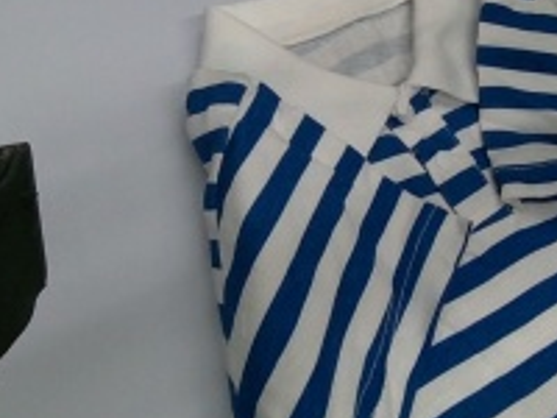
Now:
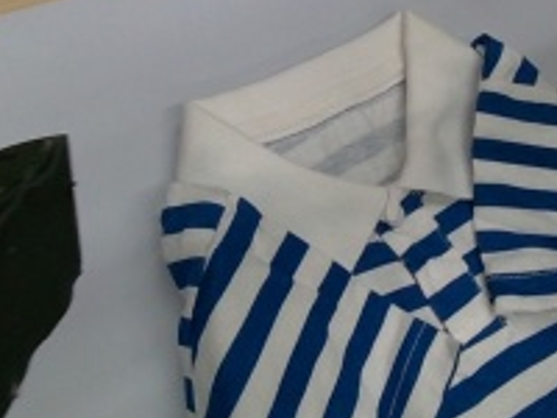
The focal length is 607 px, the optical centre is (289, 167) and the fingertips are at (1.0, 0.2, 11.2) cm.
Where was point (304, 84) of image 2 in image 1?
out of view
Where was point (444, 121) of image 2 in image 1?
[449, 34]
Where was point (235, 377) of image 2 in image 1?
[257, 232]
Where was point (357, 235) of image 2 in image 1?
[370, 126]
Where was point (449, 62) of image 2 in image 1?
out of view
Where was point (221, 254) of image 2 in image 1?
[243, 127]
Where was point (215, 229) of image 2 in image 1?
[238, 105]
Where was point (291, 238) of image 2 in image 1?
[308, 120]
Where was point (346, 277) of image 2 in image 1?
[360, 161]
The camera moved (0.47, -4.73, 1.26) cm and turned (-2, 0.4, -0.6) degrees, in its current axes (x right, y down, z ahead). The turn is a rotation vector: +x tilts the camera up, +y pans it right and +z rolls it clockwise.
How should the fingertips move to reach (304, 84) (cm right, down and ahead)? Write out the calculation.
Match in image 1: out of view, so can't triangulate
Estimated depth ≈ 24.0 cm
Right of the camera = (x - centre x) * depth / focal length = (304 - 289) * 24.0 / 607 = 0.6 cm
Down from the camera = (y - centre y) * depth / focal length = (84 - 167) * 24.0 / 607 = -3.3 cm
Offset = (right, down, depth) - fingertips = (0.6, -3.3, 24.0) - (1.0, 0.2, 11.2) = (-0.4, -3.5, 12.8) cm
Would closing now pinch that exact spot? no
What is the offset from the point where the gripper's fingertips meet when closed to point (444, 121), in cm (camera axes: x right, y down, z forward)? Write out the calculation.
Match in image 1: (449, 34)
Lens distortion: small
Without the rotation = (449, 34) rotated by (2, -0.4, 0.6) degrees = (447, 14)
Disparity in y = 14 - 121 = -107 px
Pixels from centre = 14 - 167 = -153 px
Depth = (focal length * move down - pixels from centre * move ahead) / disparity = (607 * (-4.73) - (-153) * 1.26) / (-107) = (-2871.11 - (-192.78)) / (-107) = -2678.33 / (-107) = 25.0 cm
Right of the camera = (x - centre x) * depth / focal length = (444 - 289) * 25.0 / 607 = 6.4 cm
Down from the camera = (y - centre y) * depth / focal length = (121 - 167) * 25.0 / 607 = -1.9 cm
Offset = (right, down, depth) - fingertips = (6.4, -1.9, 25.0) - (1.0, 0.2, 11.2) = (5.4, -2.1, 13.8) cm
Would closing now pinch that exact spot? no
